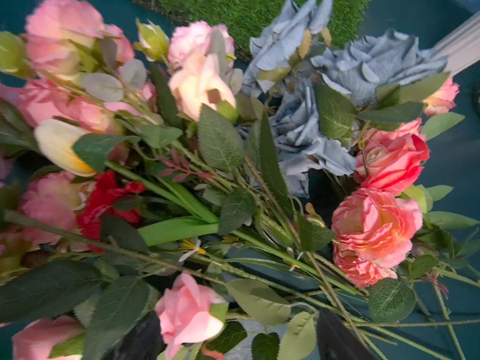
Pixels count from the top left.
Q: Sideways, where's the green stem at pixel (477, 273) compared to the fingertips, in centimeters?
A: Right by 36.6cm
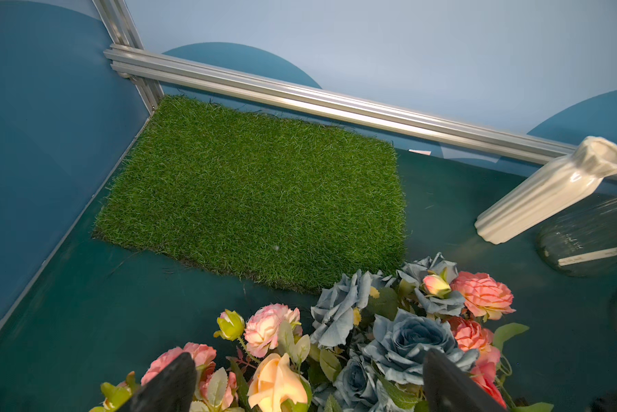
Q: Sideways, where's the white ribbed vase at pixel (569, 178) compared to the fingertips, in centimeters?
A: Right by 32.2cm
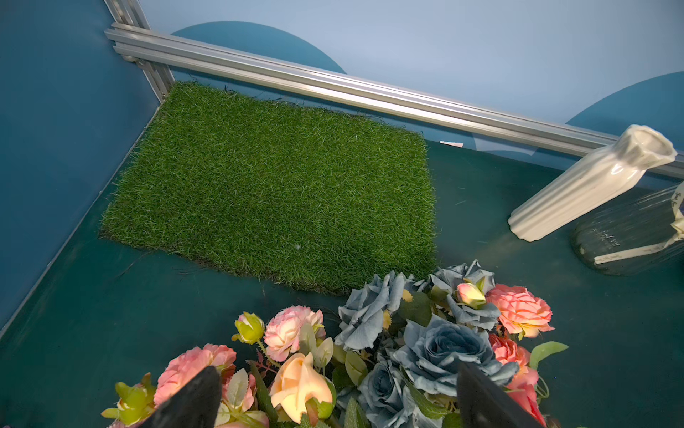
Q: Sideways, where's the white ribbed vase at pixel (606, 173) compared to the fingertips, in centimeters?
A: Right by 31.2cm
